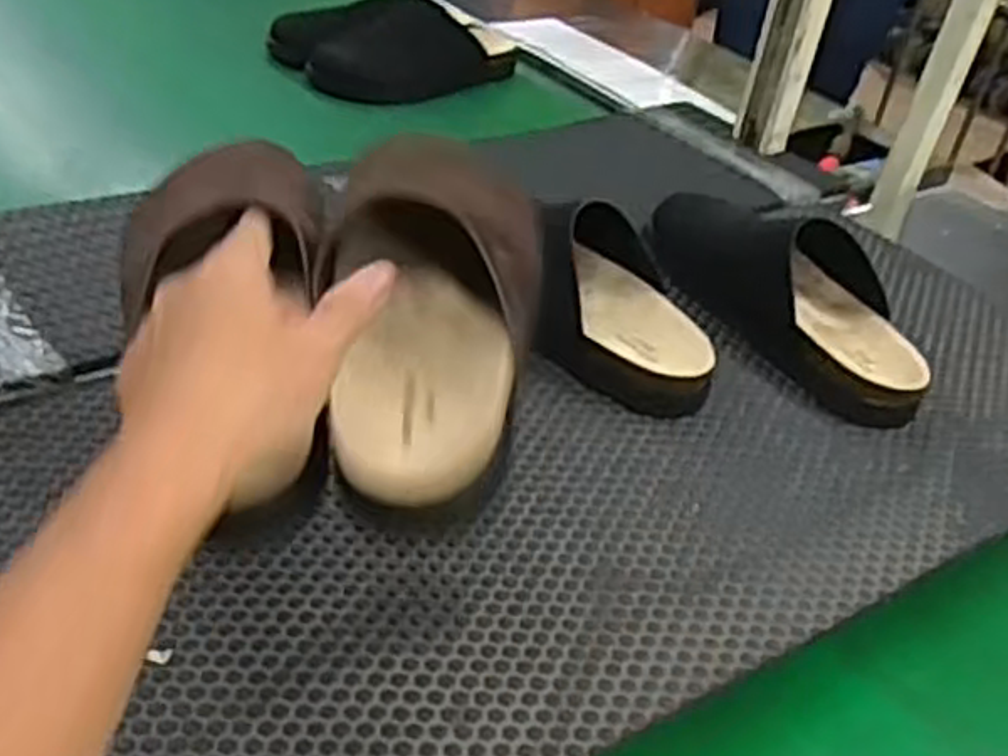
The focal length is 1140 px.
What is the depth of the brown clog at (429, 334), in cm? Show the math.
Edge pixels: (453, 141), (398, 527)
Physical size ≈ 18.0 cm
Size in pixels = √((453 - 398)² + (527 - 141)²) = 390 px
Distance from the camera = focal length · physical size / size in pixels = 1140 · 18.0 / 390 = 52.6 cm
